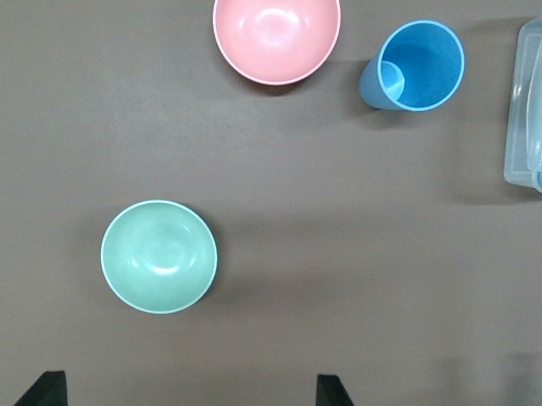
<question>Width across the green bowl at (158, 248), please.</question>
<answer>136 mm</answer>
<question>From the camera, how far is the green bowl at (158, 248)?</question>
<answer>535 mm</answer>
<question>What depth does the camera see the blue cup at (416, 70) at?</question>
<answer>473 mm</answer>
<question>what is distance of the pink bowl at (275, 10) to the camera</question>
<answer>477 mm</answer>
